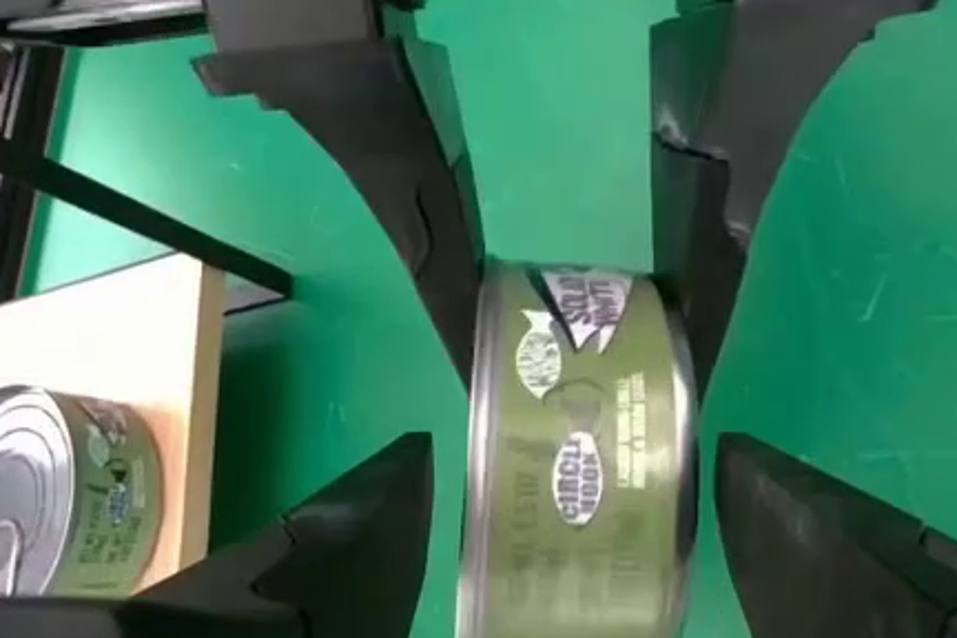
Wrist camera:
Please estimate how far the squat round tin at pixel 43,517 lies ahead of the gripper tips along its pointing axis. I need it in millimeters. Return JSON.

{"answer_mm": 93}

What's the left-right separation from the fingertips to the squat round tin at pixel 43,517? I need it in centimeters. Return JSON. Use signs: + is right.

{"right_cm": -15.5}

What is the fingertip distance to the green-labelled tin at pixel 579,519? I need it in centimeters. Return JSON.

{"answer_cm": 1.5}

